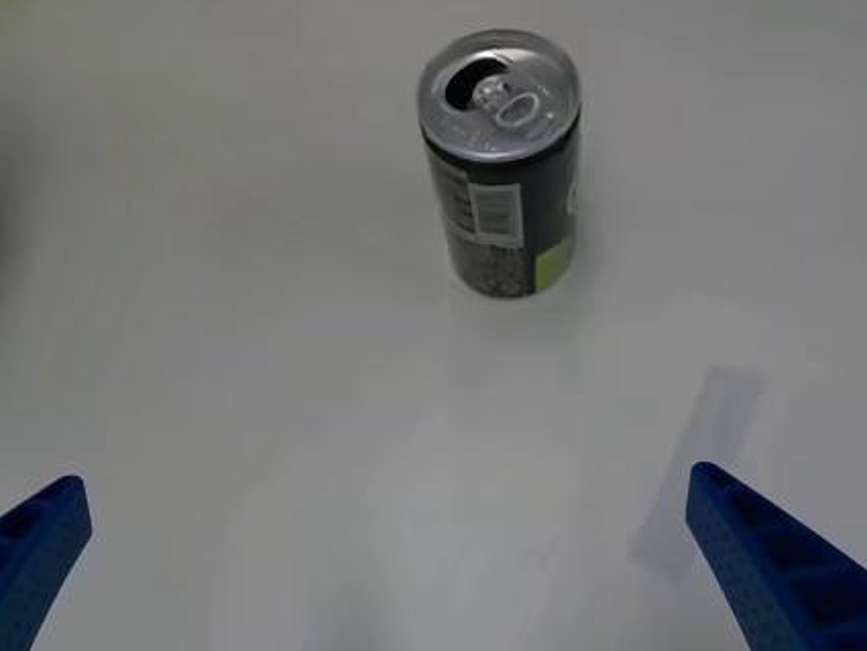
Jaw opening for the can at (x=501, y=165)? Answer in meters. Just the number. 0.048
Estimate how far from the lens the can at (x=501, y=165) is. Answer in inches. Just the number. 9.6
